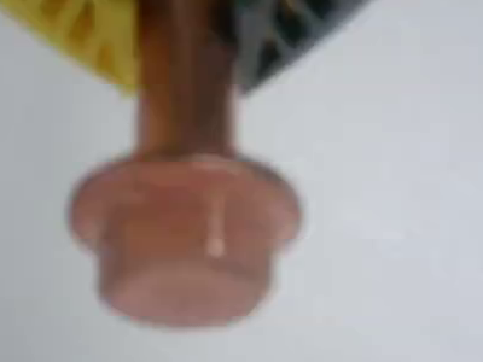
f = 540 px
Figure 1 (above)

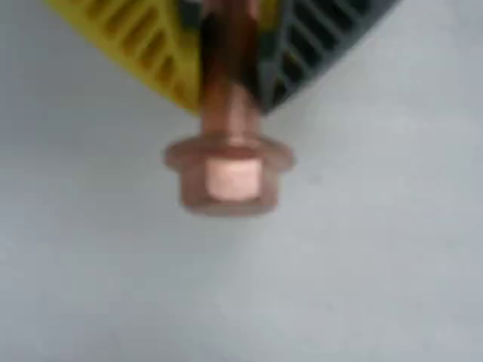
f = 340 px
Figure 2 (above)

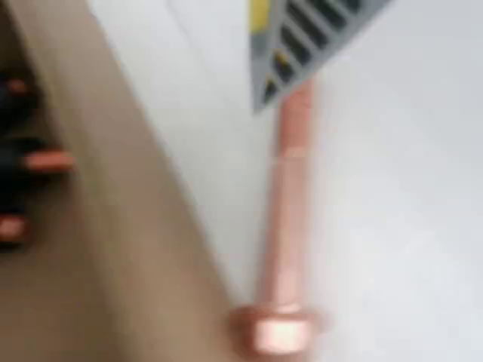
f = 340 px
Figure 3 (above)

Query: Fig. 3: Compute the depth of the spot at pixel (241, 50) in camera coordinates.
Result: Approximately 19.0 centimetres
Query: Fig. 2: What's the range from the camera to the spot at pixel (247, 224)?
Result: Approximately 16.5 centimetres
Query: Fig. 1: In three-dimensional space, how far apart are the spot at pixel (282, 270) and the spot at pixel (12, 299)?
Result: Approximately 10.7 centimetres
